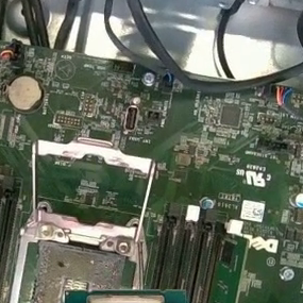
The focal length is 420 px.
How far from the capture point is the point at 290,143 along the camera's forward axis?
0.854ft

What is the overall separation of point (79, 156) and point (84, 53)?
0.07m

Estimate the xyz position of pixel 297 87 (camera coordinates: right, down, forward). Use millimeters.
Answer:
(89, -39, 275)

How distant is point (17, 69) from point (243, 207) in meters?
0.16

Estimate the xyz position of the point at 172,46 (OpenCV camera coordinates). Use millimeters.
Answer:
(13, -66, 273)

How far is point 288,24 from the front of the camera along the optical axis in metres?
0.28

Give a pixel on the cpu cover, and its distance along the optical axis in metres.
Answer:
[94,153], 0.250 metres

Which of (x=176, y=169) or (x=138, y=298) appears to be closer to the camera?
(x=138, y=298)

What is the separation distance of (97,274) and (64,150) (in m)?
0.08

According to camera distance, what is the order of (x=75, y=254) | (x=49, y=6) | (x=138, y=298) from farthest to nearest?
(x=49, y=6) → (x=75, y=254) → (x=138, y=298)

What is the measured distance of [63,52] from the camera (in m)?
0.25

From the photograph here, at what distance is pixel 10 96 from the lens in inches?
9.64

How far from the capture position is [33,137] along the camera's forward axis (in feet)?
0.82

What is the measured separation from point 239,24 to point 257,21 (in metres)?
0.01

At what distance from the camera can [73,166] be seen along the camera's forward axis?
24.9cm

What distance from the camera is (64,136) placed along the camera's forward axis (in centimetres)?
25.1

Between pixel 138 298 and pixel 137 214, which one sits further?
pixel 137 214

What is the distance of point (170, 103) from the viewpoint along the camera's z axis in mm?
257
